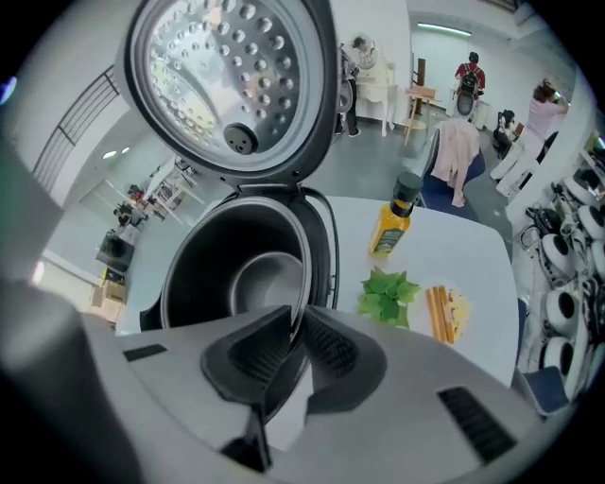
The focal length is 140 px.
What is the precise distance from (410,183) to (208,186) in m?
3.04

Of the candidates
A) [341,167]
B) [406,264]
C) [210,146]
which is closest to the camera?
[210,146]

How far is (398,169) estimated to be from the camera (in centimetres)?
142.9

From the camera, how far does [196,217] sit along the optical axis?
6.448 feet

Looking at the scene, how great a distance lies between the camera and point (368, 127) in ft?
6.53

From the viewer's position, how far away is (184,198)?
8.101ft

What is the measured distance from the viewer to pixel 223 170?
0.20 m

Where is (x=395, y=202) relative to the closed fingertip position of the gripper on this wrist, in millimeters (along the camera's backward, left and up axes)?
(-73, -142, 103)

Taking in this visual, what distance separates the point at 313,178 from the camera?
1703 millimetres

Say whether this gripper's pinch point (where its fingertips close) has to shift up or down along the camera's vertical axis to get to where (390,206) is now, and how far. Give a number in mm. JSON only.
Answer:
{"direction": "up", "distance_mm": 100}

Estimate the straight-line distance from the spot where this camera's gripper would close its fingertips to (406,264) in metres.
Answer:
0.31

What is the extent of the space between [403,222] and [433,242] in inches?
7.90

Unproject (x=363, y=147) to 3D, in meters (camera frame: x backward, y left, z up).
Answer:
(-1.752, -0.897, 1.291)

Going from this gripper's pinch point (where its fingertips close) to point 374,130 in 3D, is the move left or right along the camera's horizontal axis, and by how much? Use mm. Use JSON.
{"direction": "right", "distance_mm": 1241}

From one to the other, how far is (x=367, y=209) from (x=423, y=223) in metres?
0.16

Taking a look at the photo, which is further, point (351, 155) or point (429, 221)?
point (351, 155)

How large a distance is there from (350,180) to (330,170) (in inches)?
12.10

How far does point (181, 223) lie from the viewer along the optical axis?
2.04 metres

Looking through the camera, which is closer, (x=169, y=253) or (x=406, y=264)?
(x=406, y=264)

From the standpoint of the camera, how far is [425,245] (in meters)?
0.29

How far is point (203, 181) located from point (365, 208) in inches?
130.39

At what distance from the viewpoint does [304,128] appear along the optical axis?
11.8cm

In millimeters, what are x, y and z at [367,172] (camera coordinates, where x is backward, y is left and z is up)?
(-1529, -793, 783)

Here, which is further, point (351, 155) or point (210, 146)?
point (351, 155)

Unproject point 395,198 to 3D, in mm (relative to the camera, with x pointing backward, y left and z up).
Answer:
(-175, -133, 56)

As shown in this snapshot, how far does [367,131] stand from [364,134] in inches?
4.93

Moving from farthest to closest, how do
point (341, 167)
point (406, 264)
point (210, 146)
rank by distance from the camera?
point (341, 167) → point (406, 264) → point (210, 146)
